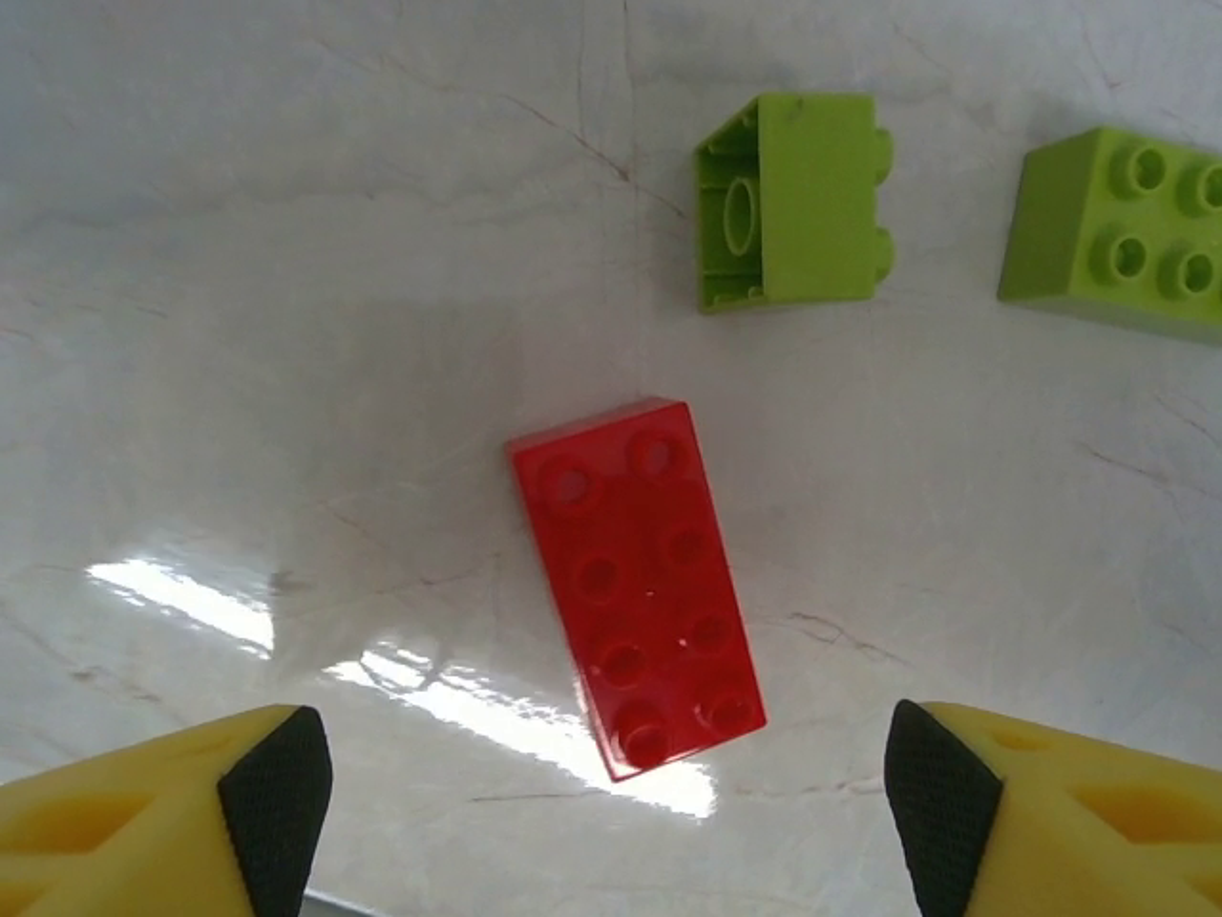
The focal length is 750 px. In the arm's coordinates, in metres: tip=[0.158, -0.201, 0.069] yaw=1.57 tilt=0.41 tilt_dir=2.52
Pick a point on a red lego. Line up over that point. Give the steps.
Red lego: pixel (613, 486)
Going straight down, the gripper lands at: (532, 607)
Offset right in the picture ≈ 0.011 m
Offset up in the picture ≈ 0.027 m
Picture right, in the arm's axes = (cos(yaw), sin(yaw)) = (cos(1.57), sin(1.57)) = (0.001, 1.000)
Picture up, in the arm's axes = (-sin(yaw), cos(yaw)) = (-1.000, 0.001)
Move = offset right × picture right + offset up × picture up = 0.011 × (0.001, 1.000) + 0.027 × (-1.000, 0.001) = (-0.027, 0.011) m
Target = tip + move = (0.158, -0.201) + (-0.027, 0.011) = (0.131, -0.190) m
Length of the move = √((-0.027)² + 0.011²) = 0.029 m
Already lined up (within 0.02 m)? 0.029 ≥ 0.02, so no
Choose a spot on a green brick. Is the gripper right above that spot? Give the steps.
Green brick: pixel (791, 172)
Going straight down, the gripper lands at: (532, 607)
Offset right in the picture ≈ 0.035 m
Offset up in the picture ≈ 0.076 m
Picture right, in the arm's axes = (cos(yaw), sin(yaw)) = (cos(1.57), sin(1.57)) = (0.001, 1.000)
Picture up, in the arm's axes = (-sin(yaw), cos(yaw)) = (-1.000, 0.001)
Move = offset right × picture right + offset up × picture up = 0.035 × (0.001, 1.000) + 0.076 × (-1.000, 0.001) = (-0.076, 0.035) m
Target = tip + move = (0.158, -0.201) + (-0.076, 0.035) = (0.082, -0.166) m
Length of the move = √((-0.076)² + 0.035²) = 0.084 m
Lined up (within 0.02 m)? 0.084 ≥ 0.02, so no
